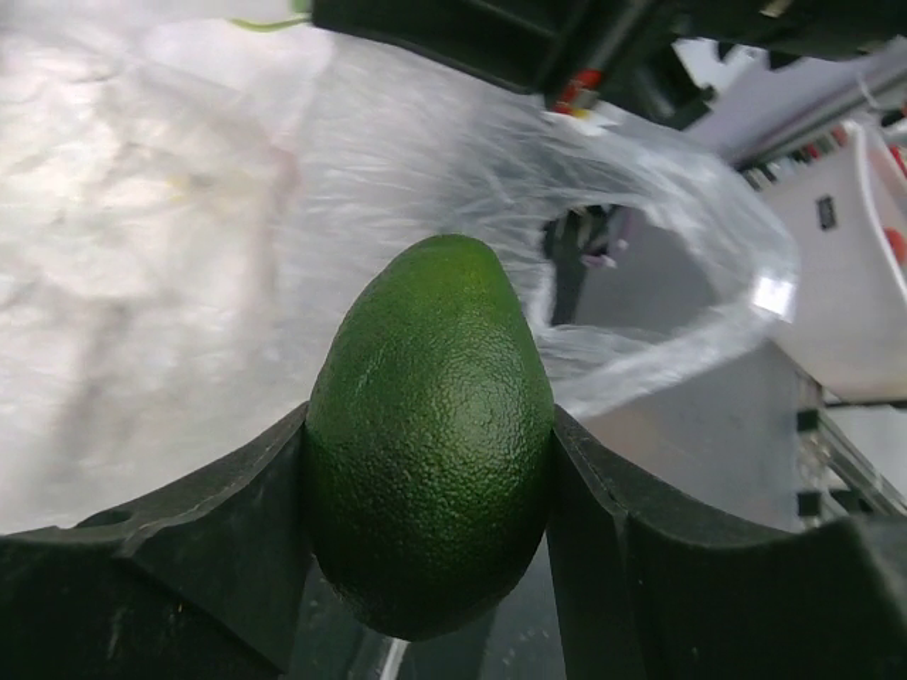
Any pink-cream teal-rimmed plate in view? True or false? False
At which pixel can you see the dark green fruit, and how far away, in cm? column 434, row 424, 10.8 cm
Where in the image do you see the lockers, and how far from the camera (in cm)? No lockers in this image
